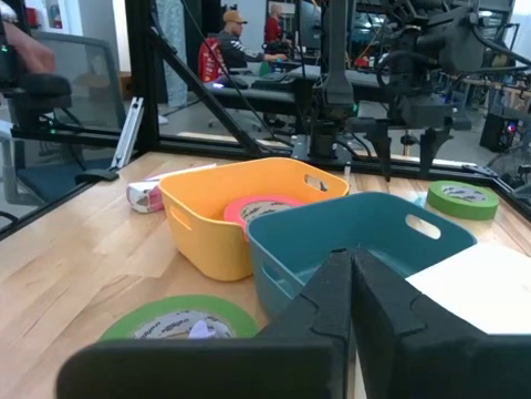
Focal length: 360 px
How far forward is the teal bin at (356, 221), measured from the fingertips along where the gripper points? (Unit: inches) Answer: 11.9
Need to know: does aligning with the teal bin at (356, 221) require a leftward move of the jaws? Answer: nope
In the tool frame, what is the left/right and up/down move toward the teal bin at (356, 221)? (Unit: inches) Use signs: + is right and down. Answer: (1.4, 4.7)
